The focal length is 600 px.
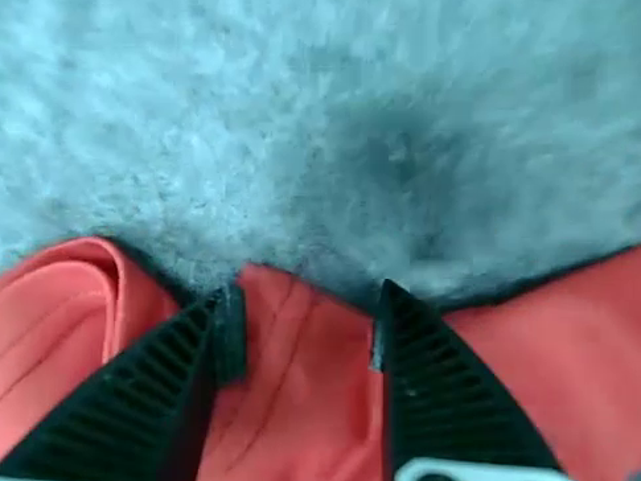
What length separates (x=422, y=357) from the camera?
0.352 ft

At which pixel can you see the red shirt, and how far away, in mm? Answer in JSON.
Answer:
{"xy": [295, 428], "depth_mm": 141}

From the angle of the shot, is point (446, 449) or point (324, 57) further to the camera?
point (324, 57)

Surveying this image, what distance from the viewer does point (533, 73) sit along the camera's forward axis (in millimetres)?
131

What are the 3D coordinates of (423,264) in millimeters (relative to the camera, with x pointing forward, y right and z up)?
(160, 27, -6)

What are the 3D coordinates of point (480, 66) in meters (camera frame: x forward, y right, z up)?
(0.129, 0.034, 0.037)

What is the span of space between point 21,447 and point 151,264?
0.074m

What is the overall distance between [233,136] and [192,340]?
0.047 metres

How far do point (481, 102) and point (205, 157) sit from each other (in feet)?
0.205

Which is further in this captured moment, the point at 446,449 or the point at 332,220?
the point at 332,220

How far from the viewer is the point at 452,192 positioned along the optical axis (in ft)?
0.483

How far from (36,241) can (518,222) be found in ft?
0.395

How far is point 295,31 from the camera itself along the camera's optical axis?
0.120 m

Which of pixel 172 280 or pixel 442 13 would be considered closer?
pixel 442 13

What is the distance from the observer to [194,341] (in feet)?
0.377

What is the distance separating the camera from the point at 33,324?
0.137 m

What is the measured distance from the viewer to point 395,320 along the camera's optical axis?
119mm

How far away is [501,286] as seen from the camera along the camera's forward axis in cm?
16.6
